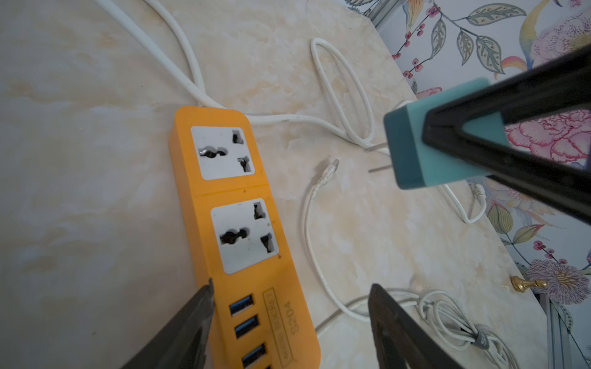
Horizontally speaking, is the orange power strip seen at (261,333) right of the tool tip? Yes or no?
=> no
